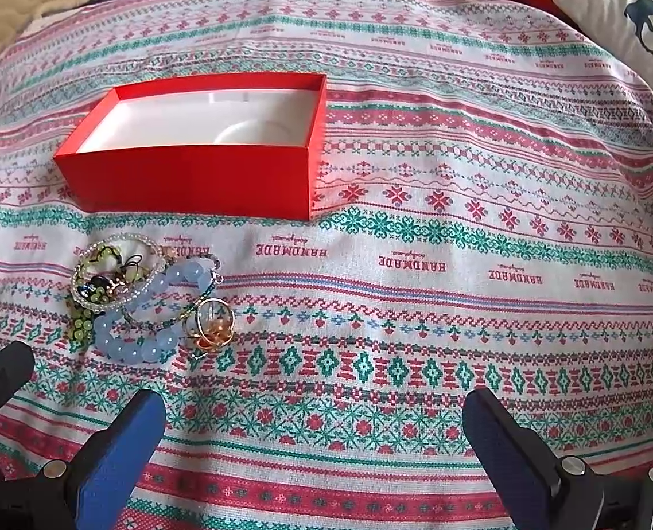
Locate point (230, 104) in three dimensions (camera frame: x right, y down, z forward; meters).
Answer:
(-0.069, -0.119, 0.233)

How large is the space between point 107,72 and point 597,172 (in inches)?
21.16

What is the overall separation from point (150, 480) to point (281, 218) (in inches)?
6.62

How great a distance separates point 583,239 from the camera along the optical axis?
223 millimetres

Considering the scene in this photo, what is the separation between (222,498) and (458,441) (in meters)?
0.112

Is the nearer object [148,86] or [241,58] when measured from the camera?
[148,86]

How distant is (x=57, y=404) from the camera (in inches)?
5.75

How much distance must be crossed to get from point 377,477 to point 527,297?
141 millimetres

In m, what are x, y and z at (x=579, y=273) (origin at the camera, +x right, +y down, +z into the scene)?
(0.181, 0.003, 0.205)

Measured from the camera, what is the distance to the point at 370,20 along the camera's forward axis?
1.207 feet

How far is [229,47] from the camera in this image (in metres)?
0.330

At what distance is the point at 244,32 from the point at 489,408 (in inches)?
17.59

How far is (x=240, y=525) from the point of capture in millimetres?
118

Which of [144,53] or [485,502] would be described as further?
[144,53]

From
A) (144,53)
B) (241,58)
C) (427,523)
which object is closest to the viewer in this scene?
(427,523)

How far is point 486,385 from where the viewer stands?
16.5cm

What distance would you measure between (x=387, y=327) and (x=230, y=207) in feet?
0.395

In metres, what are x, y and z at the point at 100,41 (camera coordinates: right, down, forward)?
(-0.334, -0.348, 0.369)

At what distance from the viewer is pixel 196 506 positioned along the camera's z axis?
12.0 cm

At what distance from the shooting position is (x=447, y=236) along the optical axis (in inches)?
8.38

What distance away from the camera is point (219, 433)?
0.140 metres

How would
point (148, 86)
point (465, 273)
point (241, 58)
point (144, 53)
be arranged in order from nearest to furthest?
1. point (465, 273)
2. point (148, 86)
3. point (241, 58)
4. point (144, 53)

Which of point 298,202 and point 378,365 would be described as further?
point 298,202
